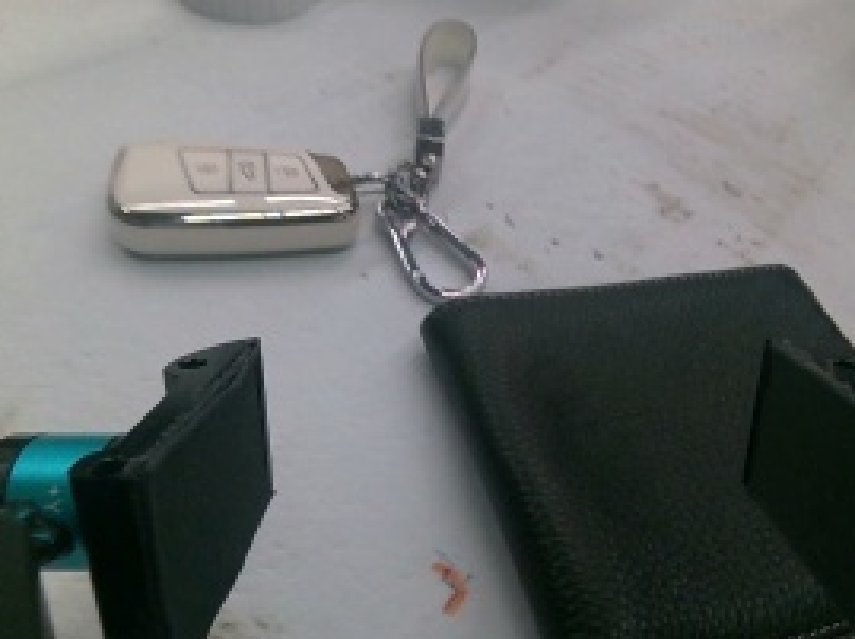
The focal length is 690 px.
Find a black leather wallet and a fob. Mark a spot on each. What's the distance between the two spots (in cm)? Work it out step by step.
Black leather wallet: pixel (595, 376), depth ≈ 16.6 cm
Fob: pixel (208, 201), depth ≈ 18.6 cm
Difference across the image ≈ 11.1 cm
Depth difference = 18.6 − 16.6 = 2.0 cm
Total distance = √(difference across the image² + depth difference²) = √(11.1² + 2.0²) = 11.3 cm
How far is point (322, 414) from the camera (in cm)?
16.5
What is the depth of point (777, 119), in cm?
29.6
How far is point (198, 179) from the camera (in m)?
0.192
